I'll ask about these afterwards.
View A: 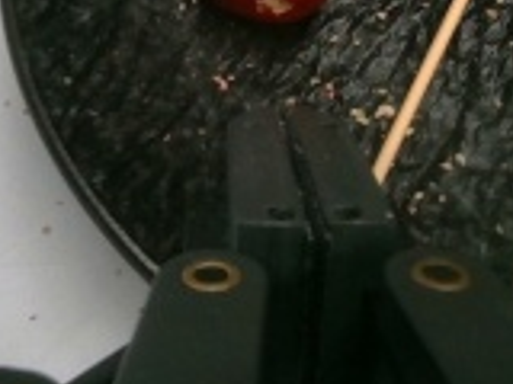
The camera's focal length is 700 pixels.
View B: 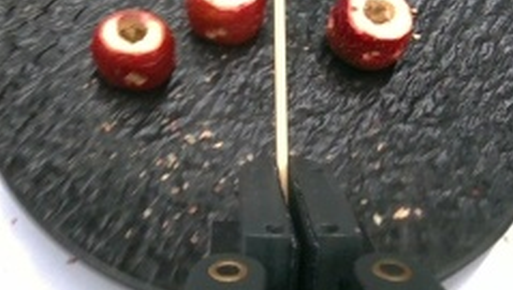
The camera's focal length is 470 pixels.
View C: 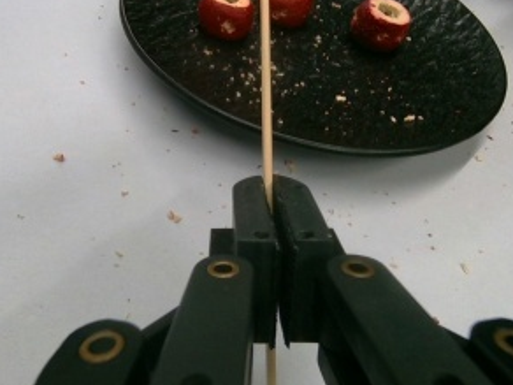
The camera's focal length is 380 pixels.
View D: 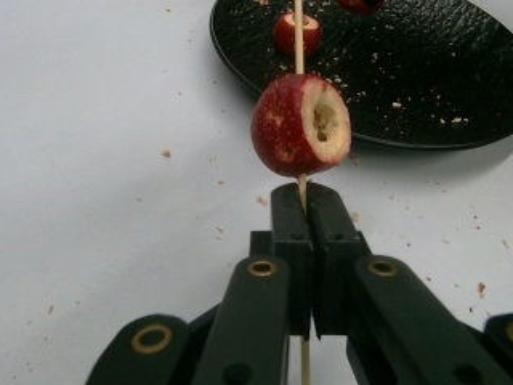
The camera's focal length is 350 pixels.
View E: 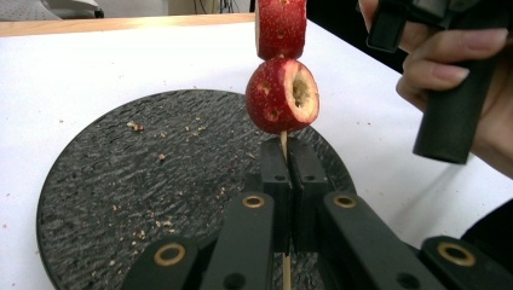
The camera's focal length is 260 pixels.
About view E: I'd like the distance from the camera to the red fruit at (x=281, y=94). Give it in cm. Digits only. 7.8
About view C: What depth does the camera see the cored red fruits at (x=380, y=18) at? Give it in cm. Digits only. 20.8
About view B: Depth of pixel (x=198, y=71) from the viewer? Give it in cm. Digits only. 17.8
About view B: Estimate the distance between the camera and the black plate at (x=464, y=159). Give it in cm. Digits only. 16.2
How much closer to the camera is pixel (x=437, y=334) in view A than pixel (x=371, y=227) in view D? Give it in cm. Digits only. 9.5
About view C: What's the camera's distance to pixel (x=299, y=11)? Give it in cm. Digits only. 21.3
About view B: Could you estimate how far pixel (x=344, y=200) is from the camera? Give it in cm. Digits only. 8.8
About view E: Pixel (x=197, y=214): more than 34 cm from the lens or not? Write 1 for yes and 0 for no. 0
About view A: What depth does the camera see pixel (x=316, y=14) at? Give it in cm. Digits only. 15.0
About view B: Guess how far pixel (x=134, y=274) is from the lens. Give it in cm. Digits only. 12.6
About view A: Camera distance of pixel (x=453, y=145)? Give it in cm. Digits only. 14.4
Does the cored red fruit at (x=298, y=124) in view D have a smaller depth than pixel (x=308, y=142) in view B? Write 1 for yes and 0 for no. 1
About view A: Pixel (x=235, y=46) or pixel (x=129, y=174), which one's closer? pixel (x=129, y=174)
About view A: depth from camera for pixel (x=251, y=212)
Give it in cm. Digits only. 8.1
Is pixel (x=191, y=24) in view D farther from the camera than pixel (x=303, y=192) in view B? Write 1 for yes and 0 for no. 1
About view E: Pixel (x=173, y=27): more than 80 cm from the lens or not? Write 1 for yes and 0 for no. 0
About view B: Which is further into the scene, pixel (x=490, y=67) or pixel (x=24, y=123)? pixel (x=490, y=67)
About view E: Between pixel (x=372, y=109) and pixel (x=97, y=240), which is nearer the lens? pixel (x=97, y=240)
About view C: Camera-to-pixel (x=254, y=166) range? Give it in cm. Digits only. 16.8
